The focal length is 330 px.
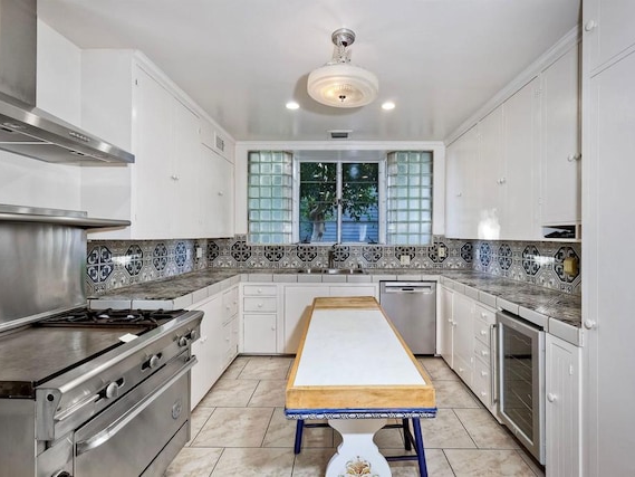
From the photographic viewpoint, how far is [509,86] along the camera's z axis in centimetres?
239

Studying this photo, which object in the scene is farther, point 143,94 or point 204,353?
point 204,353

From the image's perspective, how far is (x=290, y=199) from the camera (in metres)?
4.22

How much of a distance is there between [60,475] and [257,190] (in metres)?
3.33

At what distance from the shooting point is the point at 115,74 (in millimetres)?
2086

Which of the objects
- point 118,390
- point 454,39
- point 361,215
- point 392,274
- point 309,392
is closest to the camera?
point 309,392

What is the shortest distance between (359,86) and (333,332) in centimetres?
128

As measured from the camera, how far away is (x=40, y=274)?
1865 mm

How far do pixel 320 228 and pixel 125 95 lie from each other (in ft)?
8.80

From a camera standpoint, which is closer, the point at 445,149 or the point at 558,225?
the point at 558,225

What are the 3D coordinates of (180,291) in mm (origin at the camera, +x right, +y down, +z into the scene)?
(-1000, 385, 2503)

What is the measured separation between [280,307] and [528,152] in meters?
2.69

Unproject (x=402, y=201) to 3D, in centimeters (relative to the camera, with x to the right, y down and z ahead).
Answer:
(106, -45, 407)

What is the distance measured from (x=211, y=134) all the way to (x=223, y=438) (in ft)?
8.62

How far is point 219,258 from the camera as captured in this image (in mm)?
4263

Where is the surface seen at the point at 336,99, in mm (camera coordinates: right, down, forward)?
(110, -768, 1850)

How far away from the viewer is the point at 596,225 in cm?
140

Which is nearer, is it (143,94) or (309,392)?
(309,392)

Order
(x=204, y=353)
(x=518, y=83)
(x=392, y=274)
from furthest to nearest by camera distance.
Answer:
1. (x=392, y=274)
2. (x=204, y=353)
3. (x=518, y=83)

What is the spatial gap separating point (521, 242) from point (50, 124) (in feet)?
11.0

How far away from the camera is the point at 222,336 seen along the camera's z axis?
3144 mm

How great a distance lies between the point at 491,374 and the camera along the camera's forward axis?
2324 mm

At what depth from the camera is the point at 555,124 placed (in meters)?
1.92
